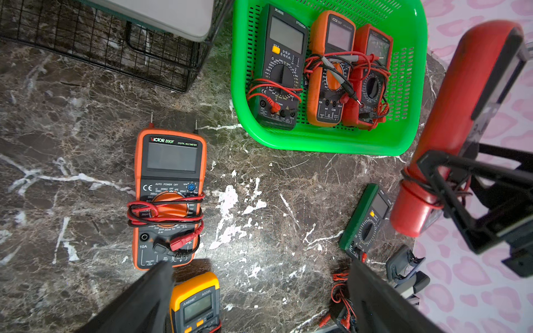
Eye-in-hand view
Q1. Test item: indicate whether the basket at <332, 143> is located left or right of the gripper. Tell me briefly.
A1. To grasp the basket at <332, 143>, the jaws have to slide right.

Q2. How much more forward travel do the fingers need to be level with the basket at <332, 143>? Tell me briefly.
A2. The approach depth from the fingertips to the basket at <332, 143> is about 19.3cm.

